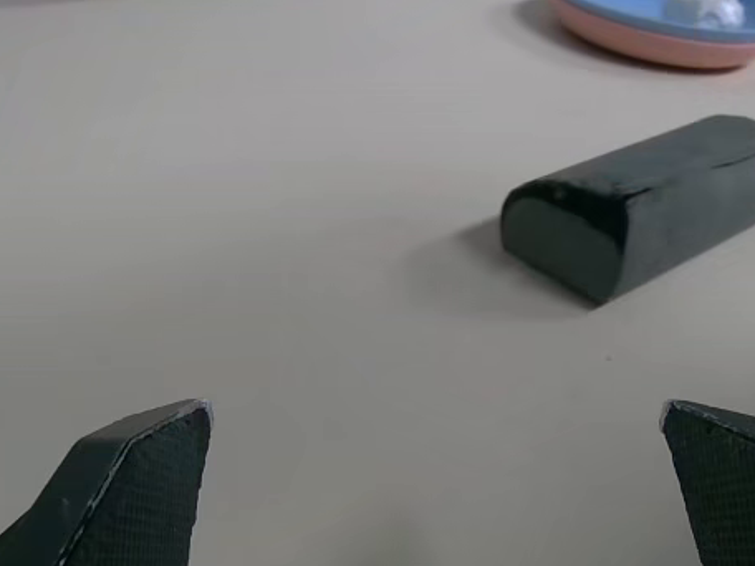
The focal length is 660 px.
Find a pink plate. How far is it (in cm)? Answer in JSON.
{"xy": [668, 50], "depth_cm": 47.6}
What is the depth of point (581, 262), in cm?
25.0
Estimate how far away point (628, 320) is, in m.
0.248
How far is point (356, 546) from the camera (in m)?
0.160
